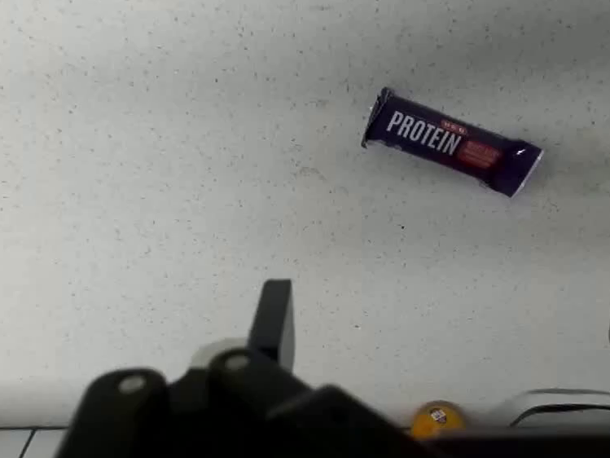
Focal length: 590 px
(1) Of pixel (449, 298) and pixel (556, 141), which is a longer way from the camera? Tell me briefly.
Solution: I think pixel (449, 298).
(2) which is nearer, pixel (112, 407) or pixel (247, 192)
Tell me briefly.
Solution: Closer: pixel (112, 407)
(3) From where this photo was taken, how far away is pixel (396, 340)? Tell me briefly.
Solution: I'd estimate 60.2 centimeters.
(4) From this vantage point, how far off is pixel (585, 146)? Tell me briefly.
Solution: About 46.9 centimeters.
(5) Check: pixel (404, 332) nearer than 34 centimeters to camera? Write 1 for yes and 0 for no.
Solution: 0
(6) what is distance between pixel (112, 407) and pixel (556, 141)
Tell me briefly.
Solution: Somewhere around 44.6 centimeters.
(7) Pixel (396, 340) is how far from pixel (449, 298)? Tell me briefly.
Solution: Just about 7.5 centimeters.
